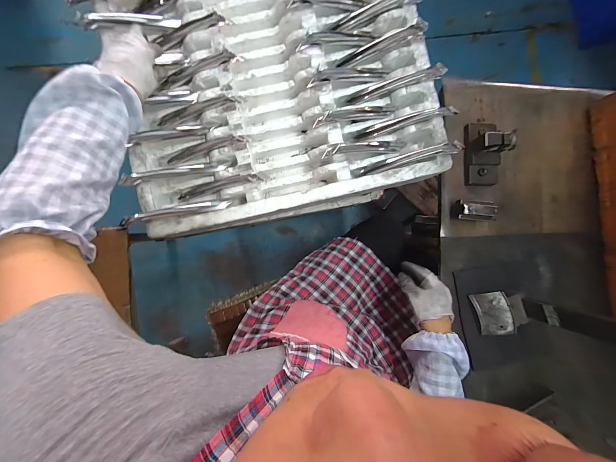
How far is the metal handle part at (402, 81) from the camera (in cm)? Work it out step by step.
Edge pixels: (345, 102), (446, 68)
Physical size: about 19.0 cm
Size in the image = sqrt((446 - 345)^2 + (102 - 68)^2) = 107 px
Focal length: about 270 px
Depth = focal length * physical size / size in the image = 270 * 19.0 / 107 = 47.9 cm
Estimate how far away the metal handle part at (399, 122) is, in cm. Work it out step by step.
Edge pixels: (353, 137), (453, 108)
Physical size: about 18.3 cm
Size in the image = sqrt((453 - 353)^2 + (137 - 108)^2) = 104 px
Depth = focal length * physical size / size in the image = 270 * 18.3 / 104 = 47.5 cm
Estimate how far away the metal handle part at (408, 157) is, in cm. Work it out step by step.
Edge pixels: (353, 174), (461, 145)
Physical size: about 19.9 cm
Size in the image = sqrt((461 - 353)^2 + (174 - 145)^2) = 112 px
Depth = focal length * physical size / size in the image = 270 * 19.9 / 112 = 48.0 cm
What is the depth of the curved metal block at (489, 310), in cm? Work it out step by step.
Edge pixels: (487, 292), (500, 335)
Physical size: about 9.3 cm
Size in the image = sqrt((500 - 487)^2 + (335 - 292)^2) = 45 px
Depth = focal length * physical size / size in the image = 270 * 9.3 / 45 = 55.8 cm
